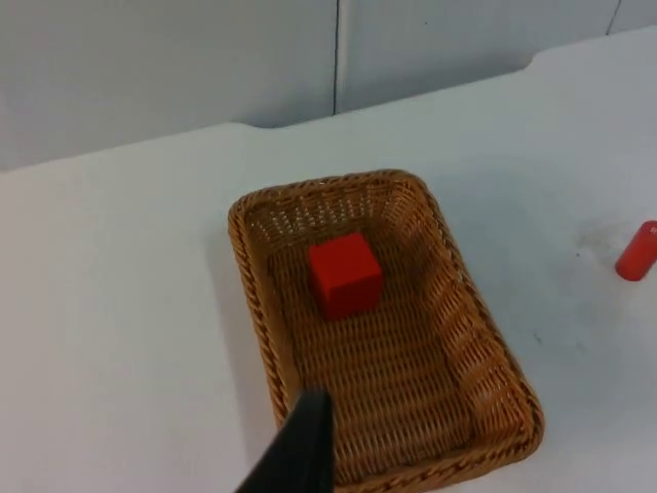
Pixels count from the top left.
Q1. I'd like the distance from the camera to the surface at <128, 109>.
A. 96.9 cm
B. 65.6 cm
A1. B

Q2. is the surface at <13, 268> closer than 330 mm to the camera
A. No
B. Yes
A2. A

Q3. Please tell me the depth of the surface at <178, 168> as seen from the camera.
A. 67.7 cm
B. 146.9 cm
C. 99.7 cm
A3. A

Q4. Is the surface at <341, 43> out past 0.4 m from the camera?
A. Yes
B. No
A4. A

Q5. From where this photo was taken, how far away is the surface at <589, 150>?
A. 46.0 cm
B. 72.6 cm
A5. B

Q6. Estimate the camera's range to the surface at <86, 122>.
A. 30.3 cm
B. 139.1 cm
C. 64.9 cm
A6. C

